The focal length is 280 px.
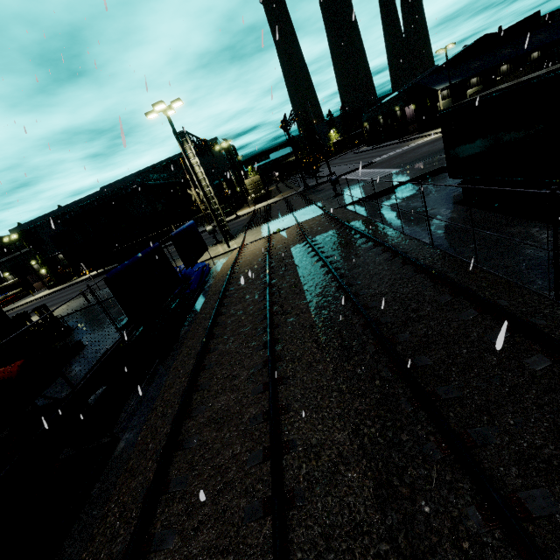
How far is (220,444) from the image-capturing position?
4.99 m

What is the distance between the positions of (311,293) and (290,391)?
4.23 meters

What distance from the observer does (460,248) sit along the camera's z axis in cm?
839

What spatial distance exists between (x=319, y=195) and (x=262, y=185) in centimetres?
1735

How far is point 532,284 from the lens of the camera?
589 cm

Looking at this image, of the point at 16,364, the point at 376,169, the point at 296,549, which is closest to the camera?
the point at 296,549

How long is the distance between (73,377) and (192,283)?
702 cm

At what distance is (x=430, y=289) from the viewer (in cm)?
682

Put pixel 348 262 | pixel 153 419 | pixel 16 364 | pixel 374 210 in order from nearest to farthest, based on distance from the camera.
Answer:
pixel 16 364
pixel 153 419
pixel 348 262
pixel 374 210

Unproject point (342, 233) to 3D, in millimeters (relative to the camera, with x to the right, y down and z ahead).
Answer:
(3057, -2287, 13680)

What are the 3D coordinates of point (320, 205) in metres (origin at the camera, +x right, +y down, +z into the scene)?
(3.35, -6.16, 23.05)

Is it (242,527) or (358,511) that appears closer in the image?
(358,511)

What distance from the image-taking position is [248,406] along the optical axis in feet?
18.3

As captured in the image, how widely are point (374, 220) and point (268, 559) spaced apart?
43.2ft

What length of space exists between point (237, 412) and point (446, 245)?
7895 mm

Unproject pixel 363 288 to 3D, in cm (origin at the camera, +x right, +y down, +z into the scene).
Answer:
(242, 24, 809)

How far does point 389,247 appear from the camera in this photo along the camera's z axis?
9.46 m

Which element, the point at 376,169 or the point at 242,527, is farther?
the point at 376,169

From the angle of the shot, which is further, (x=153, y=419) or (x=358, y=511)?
(x=153, y=419)

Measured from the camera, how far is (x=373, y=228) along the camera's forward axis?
497 inches

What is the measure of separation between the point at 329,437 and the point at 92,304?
23.1 meters

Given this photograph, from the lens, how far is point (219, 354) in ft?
25.5

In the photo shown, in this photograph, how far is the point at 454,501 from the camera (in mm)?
3098
